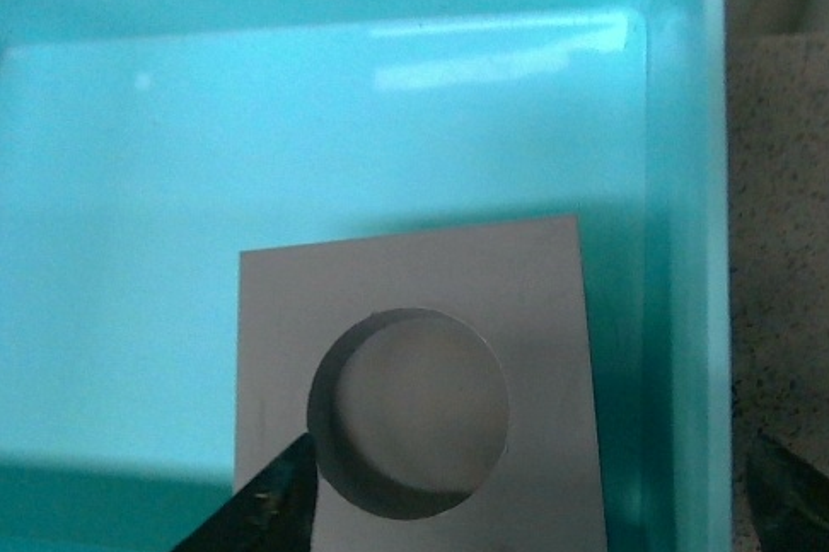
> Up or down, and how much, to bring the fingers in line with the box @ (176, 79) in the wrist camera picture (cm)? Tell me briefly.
Approximately 0.5 centimeters up.
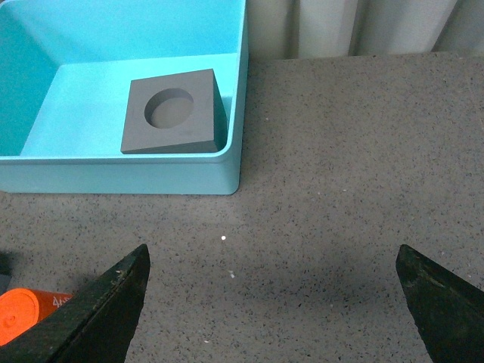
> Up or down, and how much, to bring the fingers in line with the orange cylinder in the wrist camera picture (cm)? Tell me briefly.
Approximately 12.7 centimeters down.
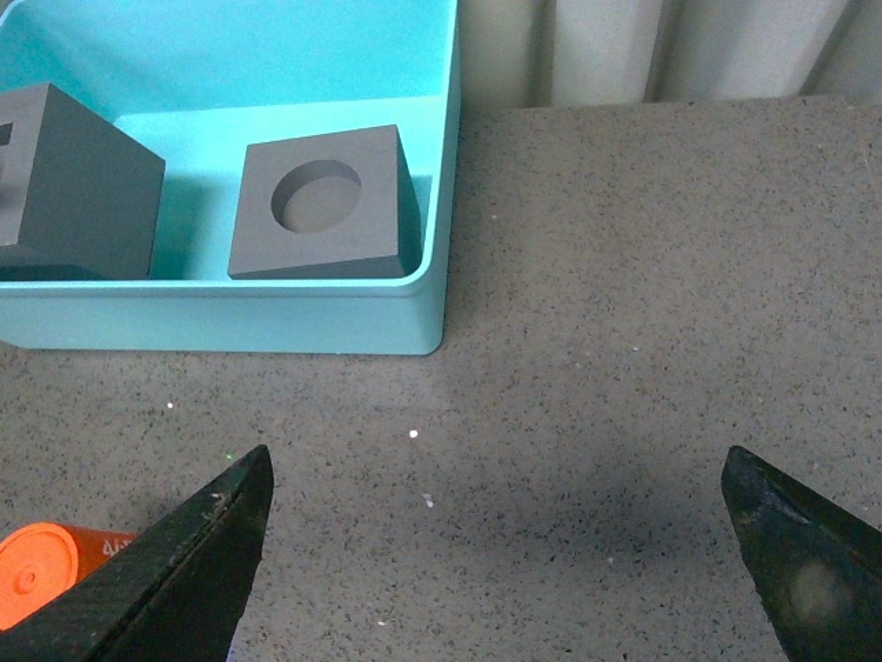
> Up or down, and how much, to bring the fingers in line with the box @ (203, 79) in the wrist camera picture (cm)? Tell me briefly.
Approximately 3.1 centimeters up.
